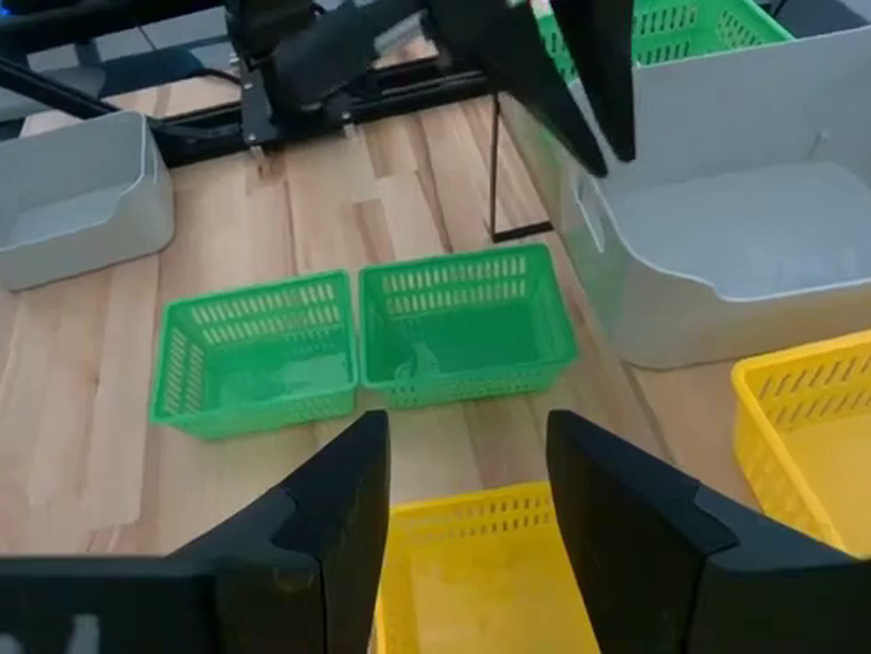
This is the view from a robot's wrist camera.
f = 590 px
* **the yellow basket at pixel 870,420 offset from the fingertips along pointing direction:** 5.6 inches
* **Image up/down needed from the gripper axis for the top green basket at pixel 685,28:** Up
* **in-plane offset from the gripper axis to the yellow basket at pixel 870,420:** Right 7.8 inches, down 3.0 inches
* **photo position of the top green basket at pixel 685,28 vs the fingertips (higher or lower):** Higher
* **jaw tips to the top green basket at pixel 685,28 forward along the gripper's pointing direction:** 14.6 inches
